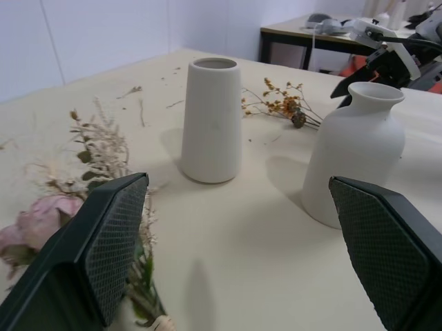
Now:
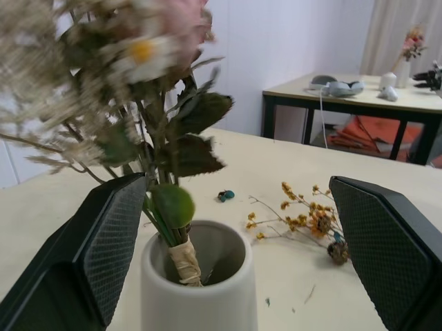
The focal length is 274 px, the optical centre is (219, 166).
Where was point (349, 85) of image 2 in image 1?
[342, 23]
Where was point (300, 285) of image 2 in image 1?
[270, 135]
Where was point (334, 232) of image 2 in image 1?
[297, 110]
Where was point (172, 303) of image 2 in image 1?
[199, 86]
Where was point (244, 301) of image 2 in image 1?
[233, 86]
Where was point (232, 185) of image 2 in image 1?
hidden
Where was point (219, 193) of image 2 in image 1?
hidden
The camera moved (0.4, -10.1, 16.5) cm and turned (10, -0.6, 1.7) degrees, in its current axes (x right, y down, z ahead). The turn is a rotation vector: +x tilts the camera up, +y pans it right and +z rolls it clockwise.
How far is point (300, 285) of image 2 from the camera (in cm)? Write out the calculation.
Same point in image 1: (270, 135)
Lens distortion: small
Without the rotation = (270, 135) rotated by (-10, 0.6, -1.7) degrees = (272, 181)
Disparity in y = 181 − 285 = -104 px
Pixels from centre = 181 − 166 = 15 px
Depth = (focal length × move down − pixels from centre × move ahead) / disparity = (274 × (-10.1) − 15 × 16.5) / (-104) = (-2767.4 − 247.5) / (-104) = -3014.9 / (-104) = 29.0 cm
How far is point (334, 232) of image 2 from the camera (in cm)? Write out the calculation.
Same point in image 1: (297, 110)
Lens distortion: small
Without the rotation = (297, 110) rotated by (-10, 0.6, -1.7) degrees = (298, 156)
Disparity in y = 156 − 232 = -76 px
Pixels from centre = 156 − 166 = -10 px
Depth = (focal length × move down − pixels from centre × move ahead) / disparity = (274 × (-10.1) − (-10) × 16.5) / (-76) = (-2767.4 − (-165)) / (-76) = -2602.4 / (-76) = 34.2 cm
